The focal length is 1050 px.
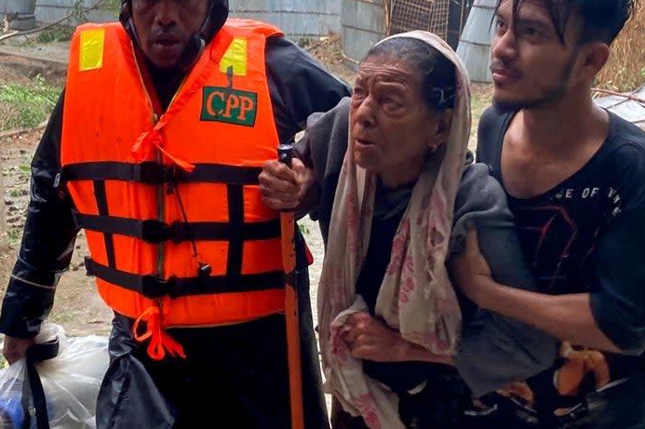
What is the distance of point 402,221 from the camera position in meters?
2.27

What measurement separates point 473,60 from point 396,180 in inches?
716

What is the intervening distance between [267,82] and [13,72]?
18.8m

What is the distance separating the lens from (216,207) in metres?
2.64

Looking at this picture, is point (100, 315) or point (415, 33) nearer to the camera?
point (415, 33)

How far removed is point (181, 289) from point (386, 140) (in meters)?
0.72

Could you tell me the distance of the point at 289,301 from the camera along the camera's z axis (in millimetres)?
2621

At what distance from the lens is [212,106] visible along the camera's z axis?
265 cm

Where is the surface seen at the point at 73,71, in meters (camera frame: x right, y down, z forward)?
(-0.65, -0.37, 2.78)

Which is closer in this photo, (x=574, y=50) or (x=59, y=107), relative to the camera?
(x=574, y=50)

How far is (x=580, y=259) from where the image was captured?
2.23m

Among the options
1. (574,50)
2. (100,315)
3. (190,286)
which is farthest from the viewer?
(100,315)

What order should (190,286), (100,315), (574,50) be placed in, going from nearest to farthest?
(574,50)
(190,286)
(100,315)

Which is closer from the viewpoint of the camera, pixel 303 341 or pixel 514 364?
pixel 514 364

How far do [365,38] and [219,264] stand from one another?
762 inches

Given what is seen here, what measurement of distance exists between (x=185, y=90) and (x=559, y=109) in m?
0.95

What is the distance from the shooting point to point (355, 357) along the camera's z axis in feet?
7.71

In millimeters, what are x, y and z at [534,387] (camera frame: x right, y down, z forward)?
(472, 385, 2297)

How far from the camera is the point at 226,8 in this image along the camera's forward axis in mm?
2777

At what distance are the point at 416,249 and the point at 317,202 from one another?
1.33ft

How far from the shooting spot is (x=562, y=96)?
223 centimetres

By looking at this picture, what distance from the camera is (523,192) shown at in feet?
7.56

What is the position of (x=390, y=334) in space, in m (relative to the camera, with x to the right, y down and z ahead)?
(0.15, 0.27, 2.31)
